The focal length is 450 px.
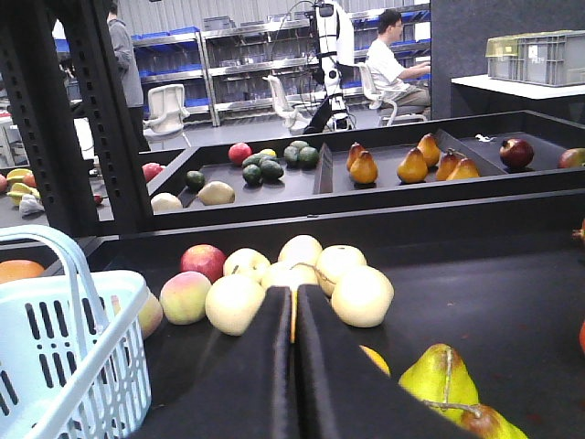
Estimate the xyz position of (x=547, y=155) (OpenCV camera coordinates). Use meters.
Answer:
(0.707, -0.139, 1.253)

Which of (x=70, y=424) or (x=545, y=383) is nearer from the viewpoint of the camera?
(x=70, y=424)

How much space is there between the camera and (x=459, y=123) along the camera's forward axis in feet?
5.118

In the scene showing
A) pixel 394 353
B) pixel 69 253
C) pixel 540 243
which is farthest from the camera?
pixel 540 243

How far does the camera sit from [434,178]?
1.169 m

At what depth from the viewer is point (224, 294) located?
609mm

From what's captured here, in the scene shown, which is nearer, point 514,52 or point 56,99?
point 56,99

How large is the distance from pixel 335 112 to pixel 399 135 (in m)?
0.832

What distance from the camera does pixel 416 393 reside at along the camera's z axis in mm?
414

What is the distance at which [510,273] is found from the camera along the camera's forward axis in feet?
2.301

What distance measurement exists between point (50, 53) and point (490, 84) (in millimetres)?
2257

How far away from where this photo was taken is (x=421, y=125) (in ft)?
5.139

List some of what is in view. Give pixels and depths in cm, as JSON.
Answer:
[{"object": "green-yellow pear", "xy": [439, 375], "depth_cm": 40.9}]

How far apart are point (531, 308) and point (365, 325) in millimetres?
225

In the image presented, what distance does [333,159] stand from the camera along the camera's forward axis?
150.9 centimetres

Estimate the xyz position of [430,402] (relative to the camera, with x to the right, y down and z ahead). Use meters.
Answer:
(0.113, 0.158, 0.367)

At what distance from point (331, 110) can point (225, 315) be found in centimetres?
194.0

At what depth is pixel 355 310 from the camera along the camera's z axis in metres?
0.582
